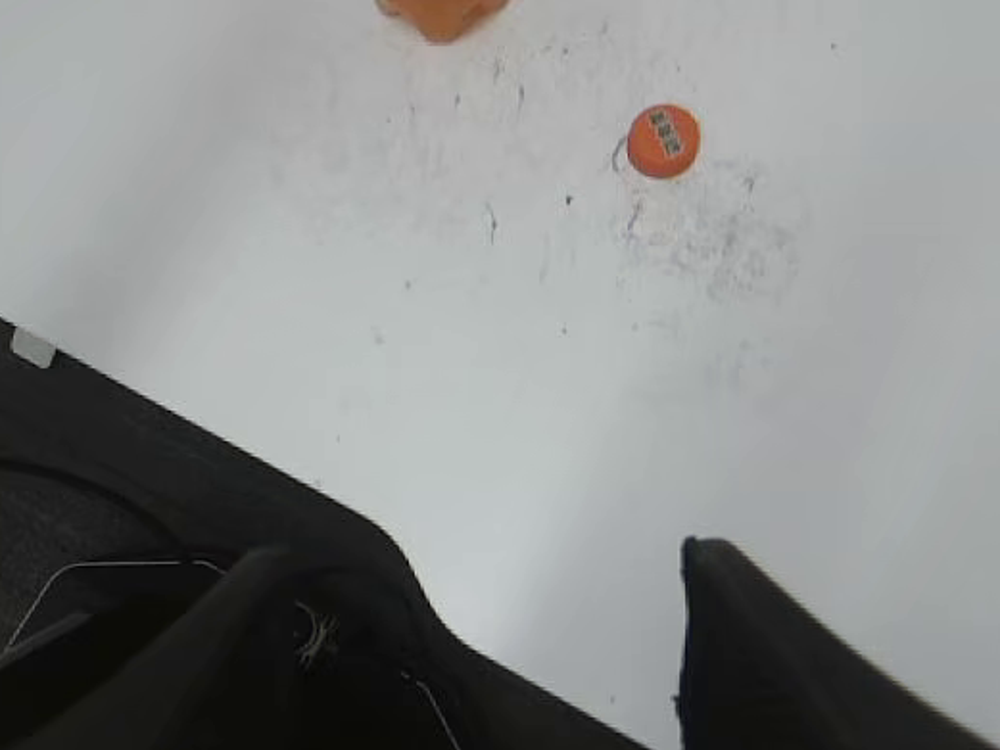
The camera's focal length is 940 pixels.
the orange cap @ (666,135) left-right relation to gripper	right
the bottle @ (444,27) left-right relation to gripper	left
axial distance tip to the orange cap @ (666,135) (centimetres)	30.6
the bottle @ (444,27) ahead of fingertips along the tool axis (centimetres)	34.8
